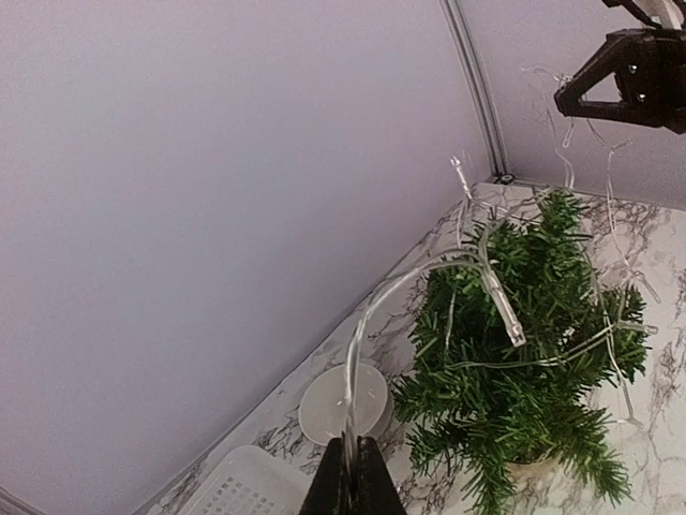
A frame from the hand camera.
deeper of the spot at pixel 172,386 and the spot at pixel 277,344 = the spot at pixel 277,344
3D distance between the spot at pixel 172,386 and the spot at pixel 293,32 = 55 cm
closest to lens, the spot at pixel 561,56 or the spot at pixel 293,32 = the spot at pixel 293,32
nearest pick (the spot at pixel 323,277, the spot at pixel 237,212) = the spot at pixel 237,212
